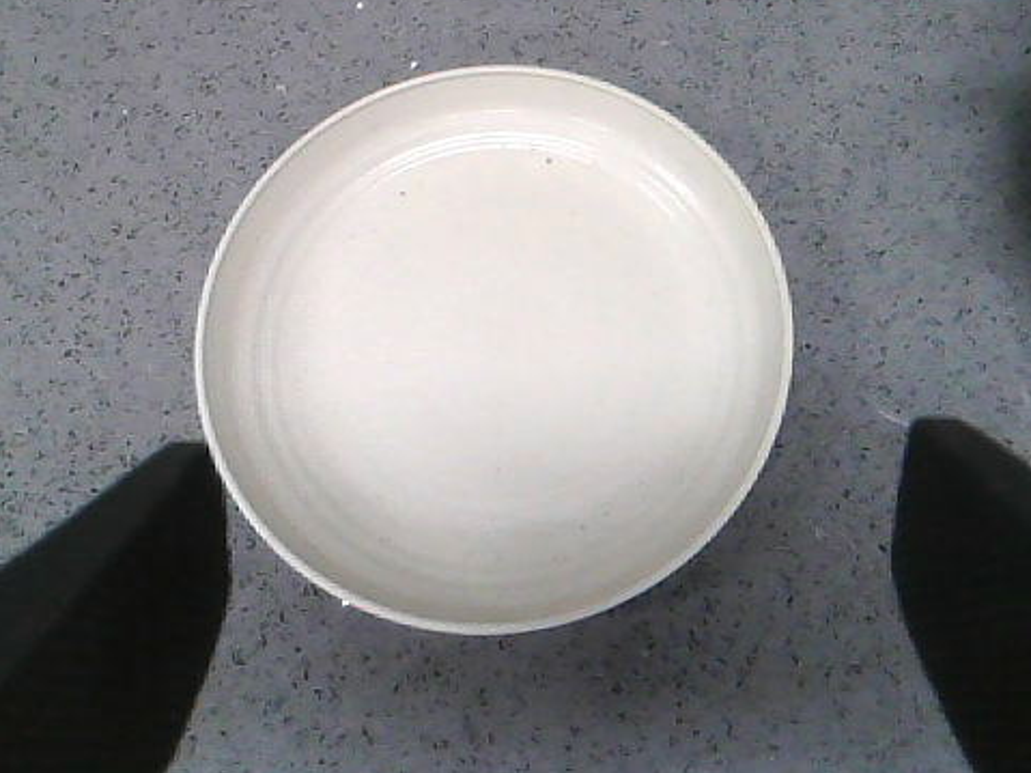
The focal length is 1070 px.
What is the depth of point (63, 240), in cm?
39.8
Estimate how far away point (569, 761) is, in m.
0.320
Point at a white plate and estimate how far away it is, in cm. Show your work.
Position in the image: (493, 343)
Opposite edges: (194, 349), (793, 349)
Apparent size = 793 - 194 = 599 px
Physical size ≈ 19.3 cm
Depth = focal length * physical size / apparent size = 1070 * 19.3 / 599 = 34.5 cm
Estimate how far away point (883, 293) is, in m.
0.384
